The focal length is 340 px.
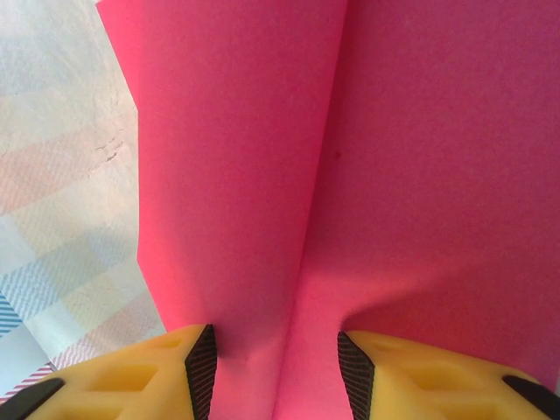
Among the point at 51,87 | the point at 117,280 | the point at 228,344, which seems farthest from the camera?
the point at 117,280

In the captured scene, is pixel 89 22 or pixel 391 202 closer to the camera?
pixel 391 202

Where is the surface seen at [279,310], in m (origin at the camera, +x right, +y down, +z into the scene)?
(0.001, 0.026, 0.090)

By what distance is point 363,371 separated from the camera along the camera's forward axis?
76 mm

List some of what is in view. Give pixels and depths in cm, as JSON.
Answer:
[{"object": "paper", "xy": [420, 157], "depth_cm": 5.8}]

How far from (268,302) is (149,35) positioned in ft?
0.218

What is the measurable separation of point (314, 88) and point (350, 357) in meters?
0.063

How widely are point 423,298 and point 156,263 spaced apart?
0.072m

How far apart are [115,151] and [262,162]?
69mm

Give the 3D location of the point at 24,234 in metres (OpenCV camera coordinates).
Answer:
(-0.184, 0.017, 0.248)

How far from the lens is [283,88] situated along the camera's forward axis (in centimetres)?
6.2

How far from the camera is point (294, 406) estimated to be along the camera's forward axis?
111 millimetres

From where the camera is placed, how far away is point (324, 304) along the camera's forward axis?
3.28 inches

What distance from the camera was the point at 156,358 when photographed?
0.070 meters

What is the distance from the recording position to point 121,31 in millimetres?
83

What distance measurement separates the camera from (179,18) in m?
0.064

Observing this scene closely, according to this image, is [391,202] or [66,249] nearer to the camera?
[391,202]

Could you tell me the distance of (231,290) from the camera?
0.292 feet
